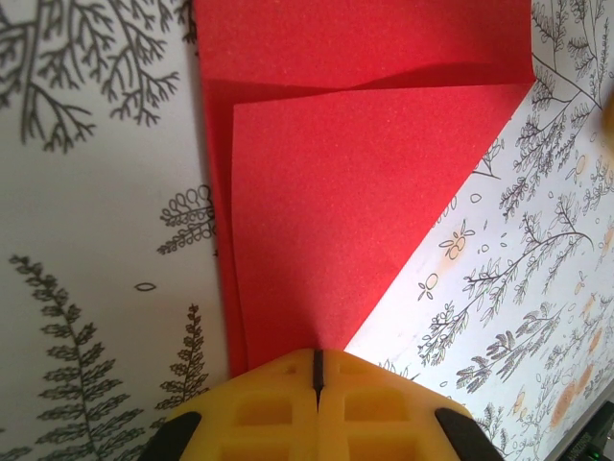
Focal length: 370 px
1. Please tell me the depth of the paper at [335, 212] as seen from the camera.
approximately 84mm
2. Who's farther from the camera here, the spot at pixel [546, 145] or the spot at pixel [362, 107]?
the spot at pixel [546, 145]
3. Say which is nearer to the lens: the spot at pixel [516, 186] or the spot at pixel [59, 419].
the spot at pixel [59, 419]
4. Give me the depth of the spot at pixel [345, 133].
approximately 79mm
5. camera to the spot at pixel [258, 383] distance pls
approximately 73mm
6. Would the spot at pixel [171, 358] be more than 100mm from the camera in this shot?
nope
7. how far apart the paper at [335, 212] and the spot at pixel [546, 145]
approximately 107mm
